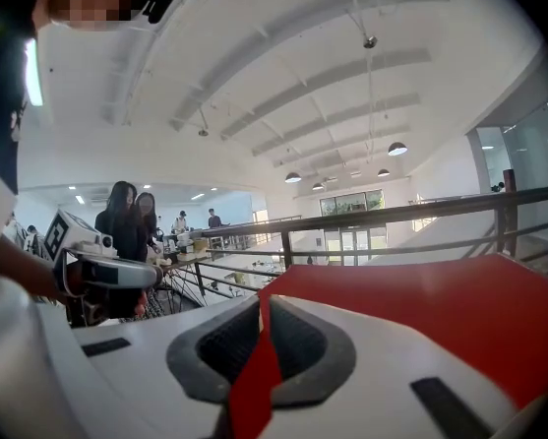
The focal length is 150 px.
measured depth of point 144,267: 7 inches
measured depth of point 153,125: 100 inches
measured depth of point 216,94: 89 inches
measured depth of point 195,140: 140 inches
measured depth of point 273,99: 123 inches
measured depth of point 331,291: 22 inches
